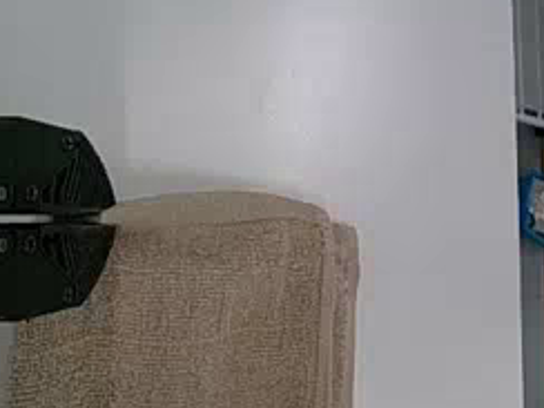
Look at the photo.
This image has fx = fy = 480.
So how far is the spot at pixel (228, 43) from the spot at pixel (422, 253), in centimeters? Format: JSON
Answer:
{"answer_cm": 18.1}
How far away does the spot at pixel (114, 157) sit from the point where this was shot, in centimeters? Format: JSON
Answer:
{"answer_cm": 21.9}
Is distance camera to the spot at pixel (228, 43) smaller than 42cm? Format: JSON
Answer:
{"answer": true}
